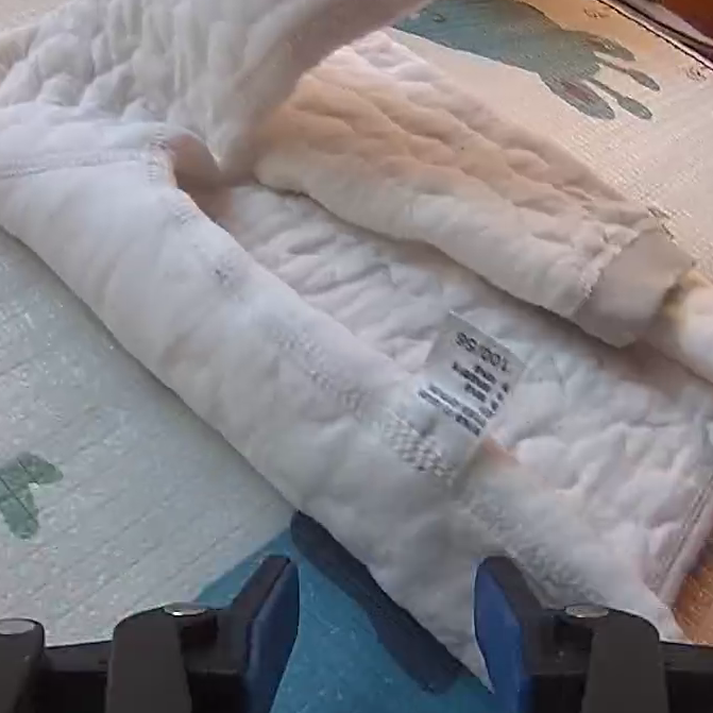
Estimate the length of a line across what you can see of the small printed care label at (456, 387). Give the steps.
Physical size ≈ 2.6 cm
Edges: (424, 367), (495, 412)
Apparent size = √((495 - 424)² + (412 - 367)²) = 84 px
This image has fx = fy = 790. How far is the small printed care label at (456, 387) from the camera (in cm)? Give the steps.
Distance = focal length × physical size / apparent size = 790 × 2.6 / 84 = 24.5 cm
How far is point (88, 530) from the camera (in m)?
0.186
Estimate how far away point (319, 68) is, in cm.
29.5
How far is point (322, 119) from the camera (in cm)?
27.7
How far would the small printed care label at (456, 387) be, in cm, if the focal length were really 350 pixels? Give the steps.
Distance = focal length × physical size / apparent size = 350 × 2.6 / 84 = 10.8 cm
